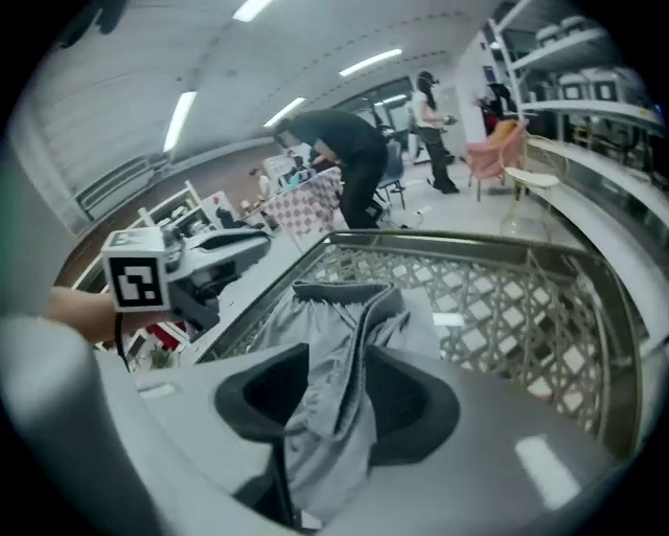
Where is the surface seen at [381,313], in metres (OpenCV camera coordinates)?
(0.050, 0.052, 0.171)

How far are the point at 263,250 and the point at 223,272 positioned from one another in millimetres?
55

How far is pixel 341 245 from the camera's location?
1.268ft

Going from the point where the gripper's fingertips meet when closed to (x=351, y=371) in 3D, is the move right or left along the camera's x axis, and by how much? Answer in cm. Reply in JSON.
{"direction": "right", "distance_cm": 2.2}

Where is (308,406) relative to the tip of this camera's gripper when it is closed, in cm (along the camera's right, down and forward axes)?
(-2.2, 9.3, 2.6)

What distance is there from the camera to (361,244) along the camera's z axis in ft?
1.16

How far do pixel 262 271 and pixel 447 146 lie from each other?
496.8 cm

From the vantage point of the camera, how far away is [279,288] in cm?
35.4

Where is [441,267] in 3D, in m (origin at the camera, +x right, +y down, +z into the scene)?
(0.163, 0.000, 0.217)

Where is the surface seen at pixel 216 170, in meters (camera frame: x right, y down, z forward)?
(-2.996, -2.436, 2.984)

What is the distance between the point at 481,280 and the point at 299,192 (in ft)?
4.64

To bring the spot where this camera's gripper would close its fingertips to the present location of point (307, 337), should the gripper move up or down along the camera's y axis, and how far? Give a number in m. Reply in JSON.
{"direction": "down", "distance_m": 0.043}

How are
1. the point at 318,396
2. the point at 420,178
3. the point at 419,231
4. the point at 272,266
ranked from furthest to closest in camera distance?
the point at 420,178
the point at 272,266
the point at 419,231
the point at 318,396

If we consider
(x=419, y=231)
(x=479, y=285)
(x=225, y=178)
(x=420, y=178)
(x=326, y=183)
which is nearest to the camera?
(x=479, y=285)

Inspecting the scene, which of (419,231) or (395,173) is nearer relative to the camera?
(419,231)

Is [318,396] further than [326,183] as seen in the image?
No

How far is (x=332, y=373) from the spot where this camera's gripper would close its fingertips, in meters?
0.08

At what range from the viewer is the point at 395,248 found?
29.5 centimetres

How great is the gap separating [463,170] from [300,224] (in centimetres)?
326.6

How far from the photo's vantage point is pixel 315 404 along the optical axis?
5.18 inches

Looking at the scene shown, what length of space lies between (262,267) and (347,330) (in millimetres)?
2501

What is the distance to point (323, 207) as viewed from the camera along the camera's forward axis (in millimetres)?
1361

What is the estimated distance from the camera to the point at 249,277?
2.30 m

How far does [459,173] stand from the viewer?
86.92 inches

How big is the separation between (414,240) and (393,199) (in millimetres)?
2357

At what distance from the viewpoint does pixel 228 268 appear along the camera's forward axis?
157 millimetres

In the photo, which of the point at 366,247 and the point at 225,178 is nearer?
the point at 366,247
